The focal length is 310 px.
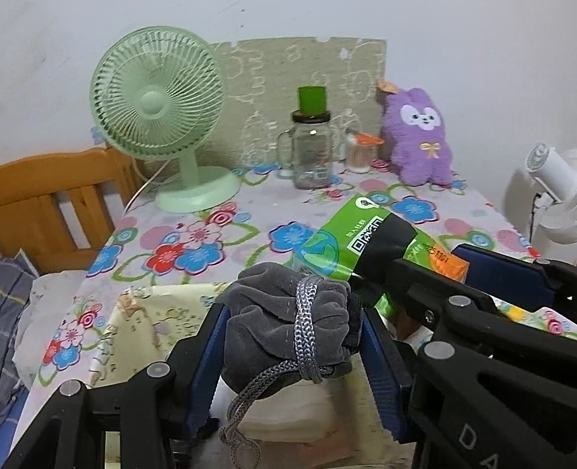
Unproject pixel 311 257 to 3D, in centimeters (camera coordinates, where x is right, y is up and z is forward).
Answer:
(1.1, -1.1, 14.3)

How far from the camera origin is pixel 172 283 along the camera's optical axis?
1.260 ft

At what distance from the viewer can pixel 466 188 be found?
0.563 m

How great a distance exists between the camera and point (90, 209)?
680 mm

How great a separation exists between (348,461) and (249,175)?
565 millimetres

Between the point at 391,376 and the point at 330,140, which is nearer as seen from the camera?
the point at 391,376

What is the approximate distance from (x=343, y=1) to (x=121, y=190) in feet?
2.127

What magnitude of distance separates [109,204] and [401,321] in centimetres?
77.3

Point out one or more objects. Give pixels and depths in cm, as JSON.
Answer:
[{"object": "grey velvet drawstring pouch", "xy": [284, 323], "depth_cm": 11.2}]

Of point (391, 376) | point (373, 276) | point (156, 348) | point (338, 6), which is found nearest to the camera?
point (391, 376)

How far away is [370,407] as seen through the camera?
168 millimetres

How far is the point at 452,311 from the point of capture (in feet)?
0.247

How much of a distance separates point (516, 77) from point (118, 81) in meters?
0.903

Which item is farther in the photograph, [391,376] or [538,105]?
[538,105]

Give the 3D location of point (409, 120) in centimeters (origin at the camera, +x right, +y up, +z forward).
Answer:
(24.3, 22.9, 56.0)

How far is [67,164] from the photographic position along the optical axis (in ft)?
1.969

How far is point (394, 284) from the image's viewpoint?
123mm

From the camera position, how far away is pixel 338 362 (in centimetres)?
10.2
